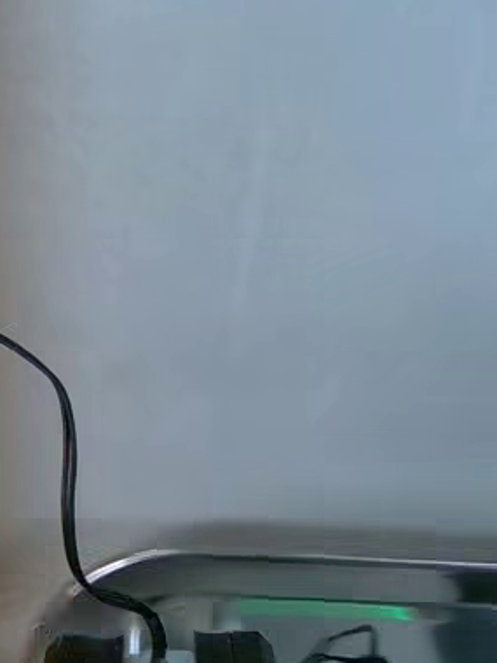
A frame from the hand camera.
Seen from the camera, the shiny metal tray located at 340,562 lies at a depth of 17.0 cm.
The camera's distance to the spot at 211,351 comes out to 19.1 cm.
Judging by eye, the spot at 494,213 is 19.3 cm from the camera.
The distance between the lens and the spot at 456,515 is 20.5 cm.
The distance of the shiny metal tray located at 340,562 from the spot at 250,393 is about 5.0 cm.
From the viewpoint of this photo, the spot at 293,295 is 19.1 cm away.
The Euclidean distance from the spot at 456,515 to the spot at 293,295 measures 8.0 cm.
